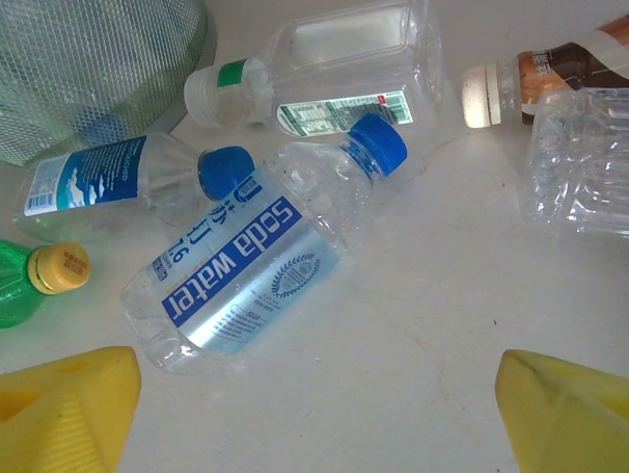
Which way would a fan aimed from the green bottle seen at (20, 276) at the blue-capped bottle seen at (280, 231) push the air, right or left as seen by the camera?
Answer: right
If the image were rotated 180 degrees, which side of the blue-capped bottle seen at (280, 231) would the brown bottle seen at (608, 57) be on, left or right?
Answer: left
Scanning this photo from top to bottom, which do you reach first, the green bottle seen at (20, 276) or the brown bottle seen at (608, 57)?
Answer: the brown bottle
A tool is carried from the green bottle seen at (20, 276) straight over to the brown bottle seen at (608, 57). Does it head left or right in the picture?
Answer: right
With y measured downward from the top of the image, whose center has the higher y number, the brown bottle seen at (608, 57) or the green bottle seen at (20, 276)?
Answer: the green bottle
